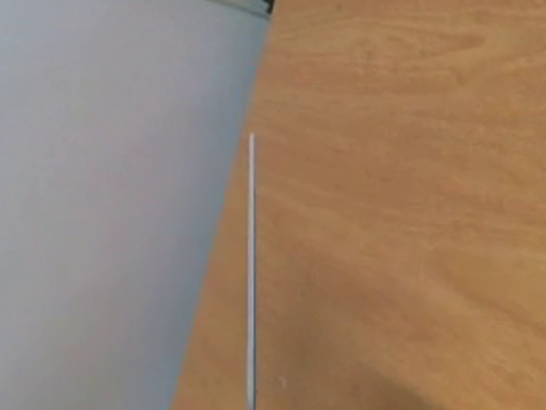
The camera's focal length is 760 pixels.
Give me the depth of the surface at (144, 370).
The surface at (144, 370) sits about 77.7 cm away.
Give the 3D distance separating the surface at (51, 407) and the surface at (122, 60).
Around 34.8 cm.
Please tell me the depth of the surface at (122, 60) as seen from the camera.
71.6 cm, roughly.
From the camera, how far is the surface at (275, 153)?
The depth is 62.1 cm.
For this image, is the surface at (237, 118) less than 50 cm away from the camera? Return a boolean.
False
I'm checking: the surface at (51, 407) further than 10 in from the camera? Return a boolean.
True
